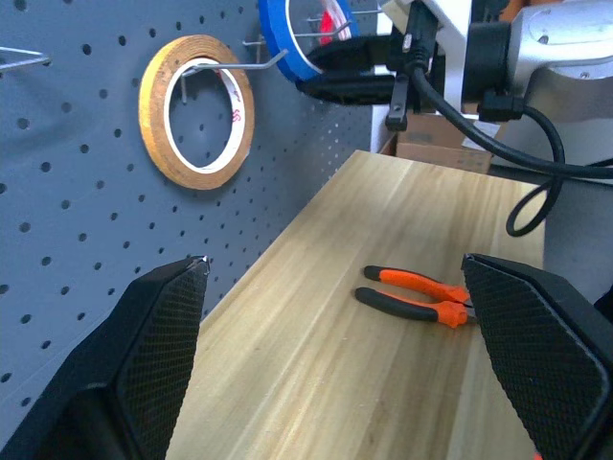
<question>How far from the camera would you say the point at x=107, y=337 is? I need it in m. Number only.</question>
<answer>0.064</answer>
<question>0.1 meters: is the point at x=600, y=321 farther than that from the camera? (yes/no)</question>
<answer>no</answer>
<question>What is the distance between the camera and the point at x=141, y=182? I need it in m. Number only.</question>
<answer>0.243</answer>
